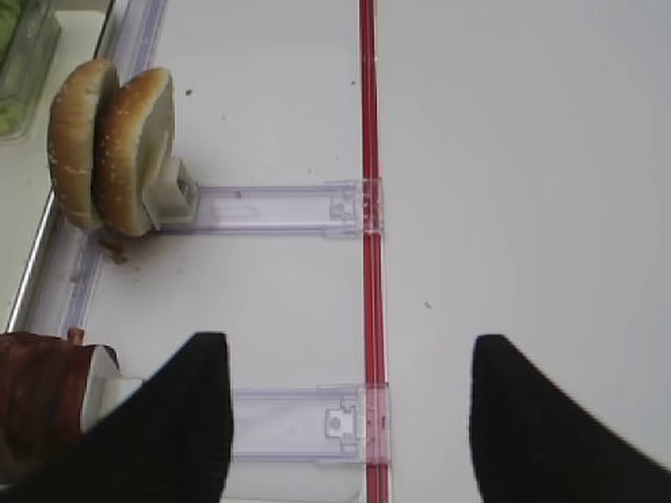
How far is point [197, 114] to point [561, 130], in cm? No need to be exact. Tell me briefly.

About 24 centimetres, straight-line.

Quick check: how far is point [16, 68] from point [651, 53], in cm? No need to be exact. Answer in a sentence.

My estimate is 44 centimetres.

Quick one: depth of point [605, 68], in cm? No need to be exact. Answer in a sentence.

That's 45 centimetres.

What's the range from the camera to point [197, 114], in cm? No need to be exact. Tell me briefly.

Approximately 45 centimetres.

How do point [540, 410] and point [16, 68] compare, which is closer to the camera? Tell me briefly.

Going with point [540, 410].

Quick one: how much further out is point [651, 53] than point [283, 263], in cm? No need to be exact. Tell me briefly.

About 7 centimetres further away.

